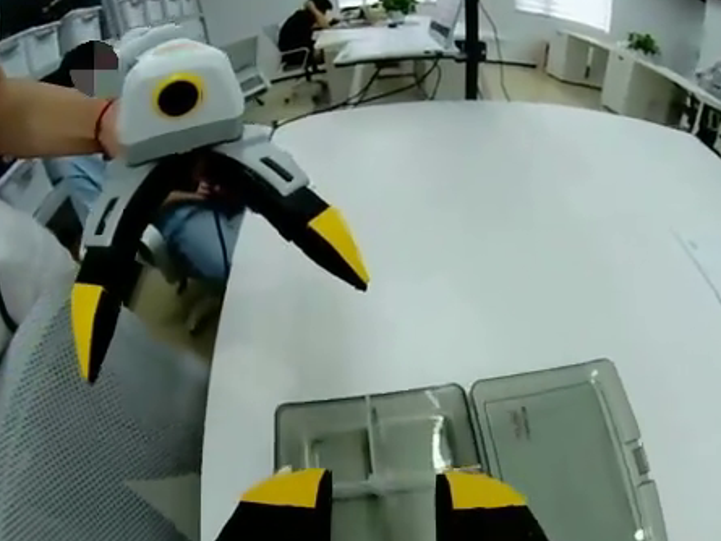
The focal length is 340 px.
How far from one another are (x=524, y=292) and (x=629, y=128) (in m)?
0.669

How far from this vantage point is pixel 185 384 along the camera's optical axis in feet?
0.828

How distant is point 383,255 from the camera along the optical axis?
339 millimetres

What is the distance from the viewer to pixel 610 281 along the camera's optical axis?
280mm

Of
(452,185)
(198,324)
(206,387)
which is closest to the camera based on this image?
(206,387)

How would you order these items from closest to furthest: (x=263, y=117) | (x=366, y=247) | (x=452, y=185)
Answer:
(x=366, y=247) < (x=452, y=185) < (x=263, y=117)

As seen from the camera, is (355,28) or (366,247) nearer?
(366,247)

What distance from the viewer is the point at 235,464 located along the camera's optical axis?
21.0 centimetres

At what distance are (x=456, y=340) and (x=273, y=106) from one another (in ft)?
11.680

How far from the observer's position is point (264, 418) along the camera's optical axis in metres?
0.234

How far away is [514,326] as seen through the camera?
261 millimetres

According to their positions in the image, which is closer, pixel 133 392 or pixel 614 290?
pixel 133 392

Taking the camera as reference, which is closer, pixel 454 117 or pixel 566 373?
pixel 566 373

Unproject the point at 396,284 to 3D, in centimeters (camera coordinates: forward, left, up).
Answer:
(30.9, -3.2, -1.2)

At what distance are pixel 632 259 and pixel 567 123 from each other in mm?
412

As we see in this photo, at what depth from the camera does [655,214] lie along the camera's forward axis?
0.350m

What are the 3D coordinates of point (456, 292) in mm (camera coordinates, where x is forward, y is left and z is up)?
(294, -84, -18)

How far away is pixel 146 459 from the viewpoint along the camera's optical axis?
0.655 feet

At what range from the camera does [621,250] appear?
0.308 m

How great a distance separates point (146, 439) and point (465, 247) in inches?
13.38

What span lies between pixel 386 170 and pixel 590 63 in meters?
4.733

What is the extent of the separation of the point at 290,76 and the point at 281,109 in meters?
1.223

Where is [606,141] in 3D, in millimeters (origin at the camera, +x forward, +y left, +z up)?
(511, -468, 275)
